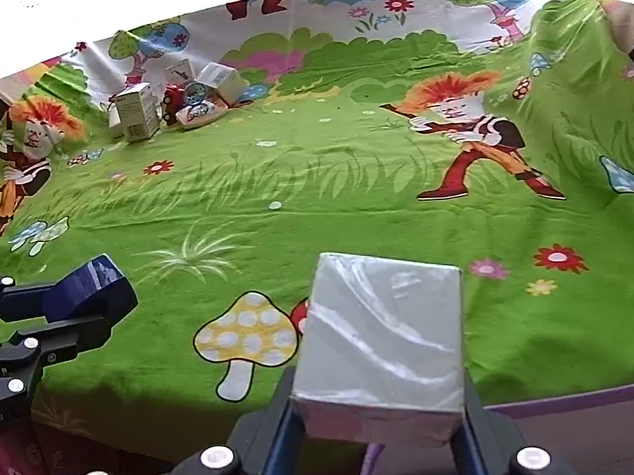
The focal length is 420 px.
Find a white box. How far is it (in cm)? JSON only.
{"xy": [379, 355], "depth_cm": 9.6}
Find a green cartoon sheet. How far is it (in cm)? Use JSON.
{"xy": [483, 132], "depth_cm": 40.8}
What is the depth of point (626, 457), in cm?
23.9
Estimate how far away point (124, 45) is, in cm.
58.5
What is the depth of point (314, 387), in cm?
9.0
